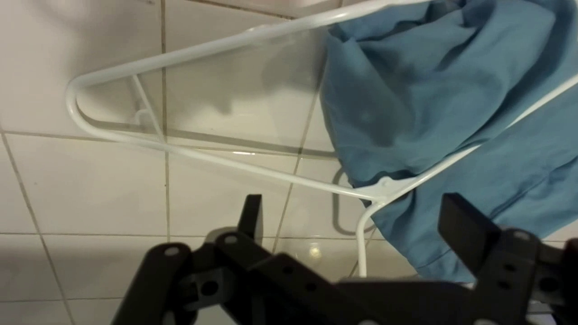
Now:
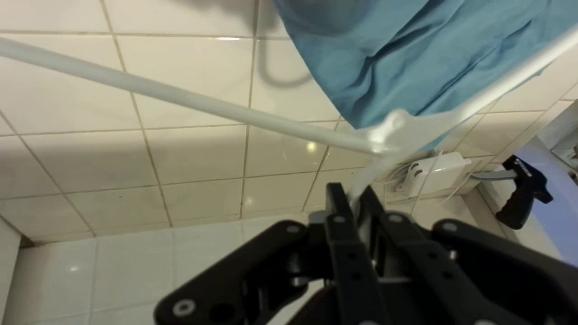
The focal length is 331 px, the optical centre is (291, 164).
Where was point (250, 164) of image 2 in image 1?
hidden
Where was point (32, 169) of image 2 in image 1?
[41, 270]
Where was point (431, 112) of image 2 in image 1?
hidden
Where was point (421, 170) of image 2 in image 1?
hidden
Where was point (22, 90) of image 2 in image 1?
[59, 189]
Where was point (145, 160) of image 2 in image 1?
hidden
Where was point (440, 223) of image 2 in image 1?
on the gripper
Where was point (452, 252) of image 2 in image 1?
on the gripper
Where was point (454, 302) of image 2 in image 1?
on the gripper
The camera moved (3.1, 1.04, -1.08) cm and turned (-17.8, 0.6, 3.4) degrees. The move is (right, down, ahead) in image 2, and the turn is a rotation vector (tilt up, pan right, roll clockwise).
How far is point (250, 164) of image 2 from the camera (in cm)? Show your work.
Same point in image 1: hidden, so can't triangulate
Depth ≈ 44.5 cm
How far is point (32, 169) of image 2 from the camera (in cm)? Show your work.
Same point in image 1: (41, 270)
Lens distortion: small
Without the rotation = (41, 270) rotated by (17.8, -0.6, -3.4) degrees = (53, 178)
Parallax in x = 53 - 32 = 21 px
Pixels from centre = 53 - 291 = -238 px
Depth = (focal length * move right - pixels from centre * move ahead) / parallax = (331 * 3.1 - (-238) * (-1.08)) / 21 = (1026.1 - 257.04) / 21 = 769.06 / 21 = 36.6 cm
